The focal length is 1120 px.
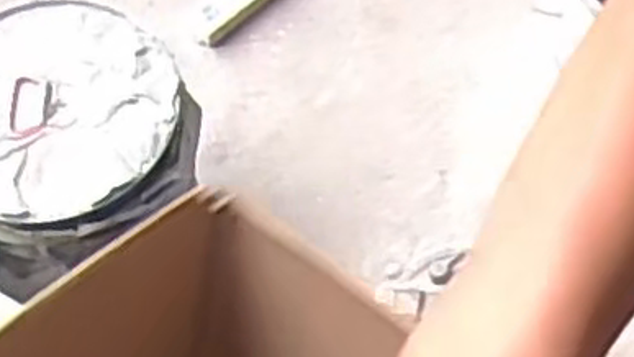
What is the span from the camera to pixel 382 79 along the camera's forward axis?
1.563 metres

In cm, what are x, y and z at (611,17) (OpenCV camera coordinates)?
(9.6, -5.2, 36.1)

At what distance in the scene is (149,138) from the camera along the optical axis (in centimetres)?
111.2

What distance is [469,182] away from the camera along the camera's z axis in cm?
146.8

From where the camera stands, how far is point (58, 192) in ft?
3.567

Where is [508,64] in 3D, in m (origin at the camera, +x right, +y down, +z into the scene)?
(0.272, -0.162, 1.584)

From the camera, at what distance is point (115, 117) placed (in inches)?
44.78

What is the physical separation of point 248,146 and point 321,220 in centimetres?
13.9

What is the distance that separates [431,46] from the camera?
1.592 m

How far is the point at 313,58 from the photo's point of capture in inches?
61.18

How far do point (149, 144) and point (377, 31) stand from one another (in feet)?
1.883

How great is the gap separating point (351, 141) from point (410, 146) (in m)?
0.081

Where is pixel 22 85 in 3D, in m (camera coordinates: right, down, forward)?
(-0.305, -0.096, 1.153)

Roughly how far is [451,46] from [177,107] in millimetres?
577

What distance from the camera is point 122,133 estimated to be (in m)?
1.122

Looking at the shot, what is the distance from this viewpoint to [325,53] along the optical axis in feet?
5.112

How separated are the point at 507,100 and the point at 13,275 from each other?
2.409ft

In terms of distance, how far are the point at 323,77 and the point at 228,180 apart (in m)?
0.210
